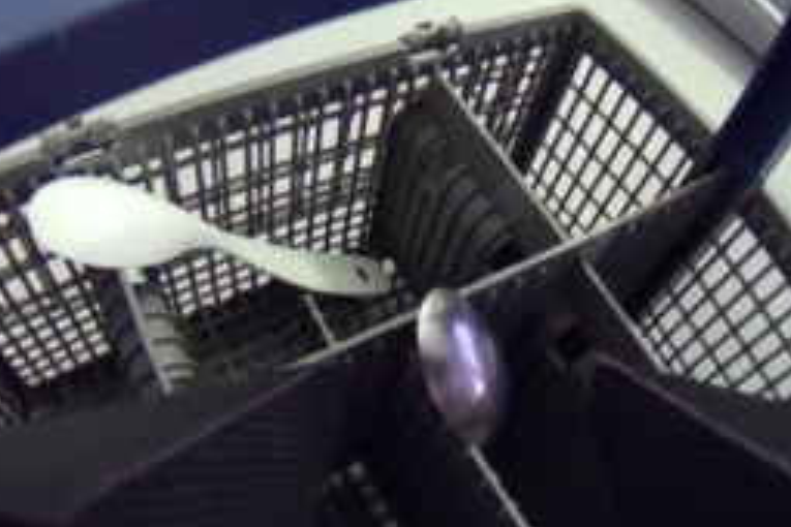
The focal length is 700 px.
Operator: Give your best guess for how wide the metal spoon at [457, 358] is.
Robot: A grasp on the metal spoon at [457, 358] requires a jaw opening of about 0.017 metres.
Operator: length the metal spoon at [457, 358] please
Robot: The maximum extent of the metal spoon at [457, 358] is roughly 0.030 metres.
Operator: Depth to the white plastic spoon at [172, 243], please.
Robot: In camera coordinates, the white plastic spoon at [172, 243] has a depth of 0.160 metres.
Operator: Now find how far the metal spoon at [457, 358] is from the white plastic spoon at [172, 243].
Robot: From the white plastic spoon at [172, 243] to the metal spoon at [457, 358] it is 0.078 metres.
